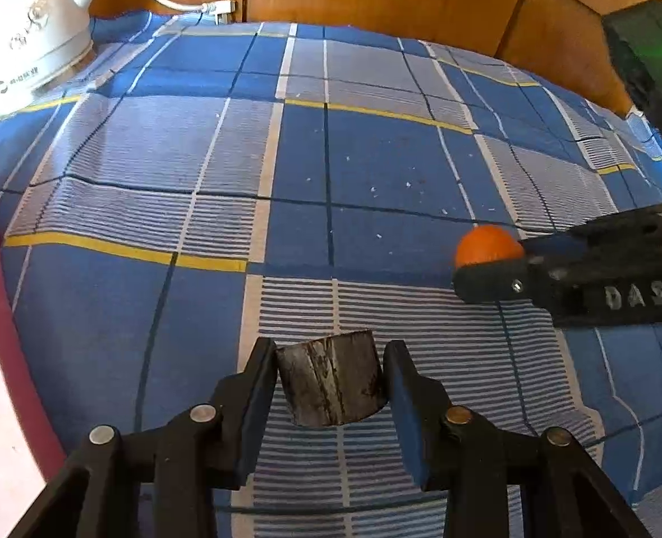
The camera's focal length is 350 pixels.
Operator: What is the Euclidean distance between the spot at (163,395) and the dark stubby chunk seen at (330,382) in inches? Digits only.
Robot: 2.8
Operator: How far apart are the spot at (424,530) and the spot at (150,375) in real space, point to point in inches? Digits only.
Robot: 5.0
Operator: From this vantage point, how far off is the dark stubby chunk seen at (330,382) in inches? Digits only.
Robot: 4.0
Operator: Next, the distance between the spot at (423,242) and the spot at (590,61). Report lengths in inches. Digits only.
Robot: 22.7
